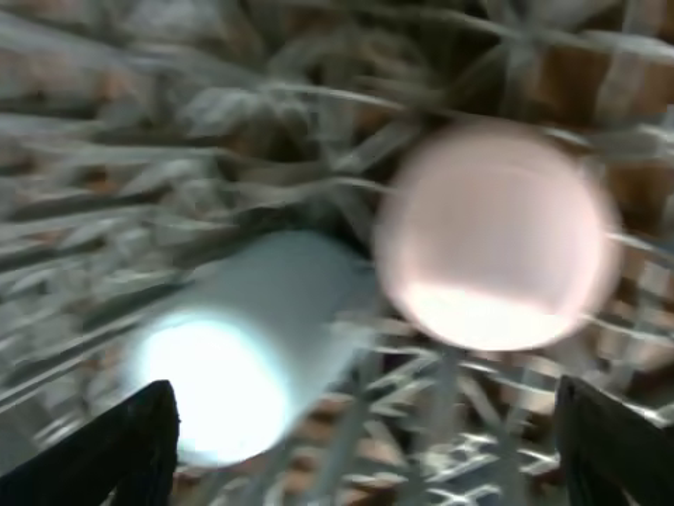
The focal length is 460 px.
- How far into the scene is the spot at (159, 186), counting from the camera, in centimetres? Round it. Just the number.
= 25
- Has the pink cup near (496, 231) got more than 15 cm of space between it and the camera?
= no
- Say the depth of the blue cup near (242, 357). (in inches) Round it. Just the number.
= 6
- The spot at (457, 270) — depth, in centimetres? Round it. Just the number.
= 12
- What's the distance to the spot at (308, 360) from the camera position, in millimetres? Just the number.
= 151
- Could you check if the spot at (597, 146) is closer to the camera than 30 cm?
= yes
